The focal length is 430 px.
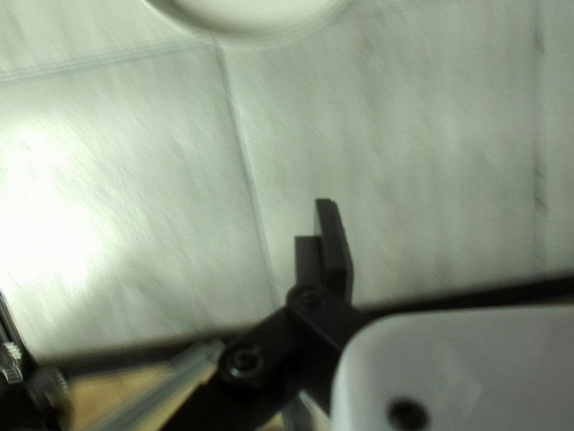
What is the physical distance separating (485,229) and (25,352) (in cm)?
56.7

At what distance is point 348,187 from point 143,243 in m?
0.236

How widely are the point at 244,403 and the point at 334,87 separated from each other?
1.230 ft

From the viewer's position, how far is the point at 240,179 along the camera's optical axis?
1.495 feet

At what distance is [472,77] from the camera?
0.423 metres

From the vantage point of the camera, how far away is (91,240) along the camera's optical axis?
1.569 ft

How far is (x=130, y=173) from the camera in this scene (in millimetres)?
452

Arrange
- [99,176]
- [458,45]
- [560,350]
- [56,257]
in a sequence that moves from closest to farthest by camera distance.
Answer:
[560,350] → [458,45] → [99,176] → [56,257]

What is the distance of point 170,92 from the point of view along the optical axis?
1.387 feet

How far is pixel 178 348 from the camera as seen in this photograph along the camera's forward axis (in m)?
0.520

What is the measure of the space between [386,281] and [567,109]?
258 mm

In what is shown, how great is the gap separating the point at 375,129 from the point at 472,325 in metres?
0.379

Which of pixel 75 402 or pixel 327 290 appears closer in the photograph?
pixel 327 290

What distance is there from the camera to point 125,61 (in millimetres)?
412

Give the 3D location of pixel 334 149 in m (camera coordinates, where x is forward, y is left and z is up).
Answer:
(0.446, -0.050, 0.069)

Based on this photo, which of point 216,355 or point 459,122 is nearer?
point 459,122

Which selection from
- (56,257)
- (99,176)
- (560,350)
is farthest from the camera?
(56,257)

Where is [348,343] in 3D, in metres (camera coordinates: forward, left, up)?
(0.084, -0.012, -0.025)

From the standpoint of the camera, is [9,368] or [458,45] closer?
[458,45]

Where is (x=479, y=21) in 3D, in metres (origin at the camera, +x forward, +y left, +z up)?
(0.405, -0.182, 0.184)

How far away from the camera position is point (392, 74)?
42.1 centimetres

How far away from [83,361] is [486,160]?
1.716 feet

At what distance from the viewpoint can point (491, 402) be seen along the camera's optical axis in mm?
68
